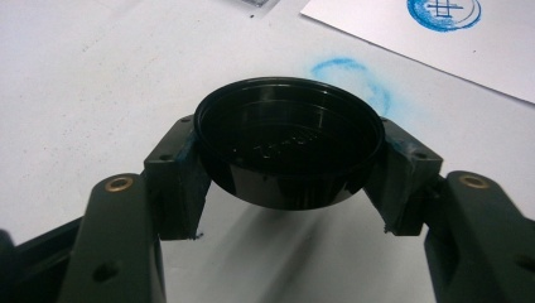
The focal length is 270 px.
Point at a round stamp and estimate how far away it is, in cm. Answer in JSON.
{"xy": [443, 15], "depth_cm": 16.8}
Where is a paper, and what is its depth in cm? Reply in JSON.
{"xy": [468, 37], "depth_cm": 16.0}
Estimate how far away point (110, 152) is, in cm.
14.5
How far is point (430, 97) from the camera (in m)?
0.145
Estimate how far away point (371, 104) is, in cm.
14.6
